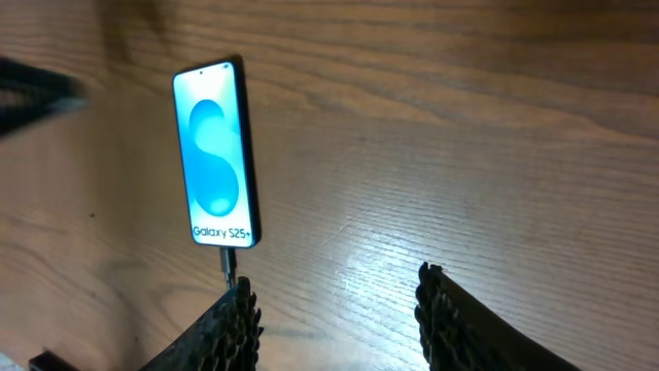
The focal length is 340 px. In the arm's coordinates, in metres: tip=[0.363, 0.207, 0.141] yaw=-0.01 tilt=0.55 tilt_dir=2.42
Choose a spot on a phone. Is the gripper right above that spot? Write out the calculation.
Phone: at (209, 83)
Spot straight below the gripper: (417, 219)
Gap right in the picture: about -0.170 m
Gap up in the picture: about 0.102 m
Picture right, in the arm's axes = (cos(yaw), sin(yaw)) = (cos(-0.01), sin(-0.01)) = (1.000, -0.010)
Picture up, in the arm's axes = (-sin(yaw), cos(yaw)) = (0.010, 1.000)
Move = gap right * picture right + gap up * picture up = -0.170 * (1.000, -0.010) + 0.102 * (0.010, 1.000) = (-0.169, 0.104) m
New position = tip + move = (0.363, 0.207) + (-0.169, 0.104) = (0.194, 0.311) m
Length of the move = sqrt((-0.169)^2 + 0.104^2) = 0.198 m
Lined up (within 0.02 m)? 0.198 >= 0.02, so no
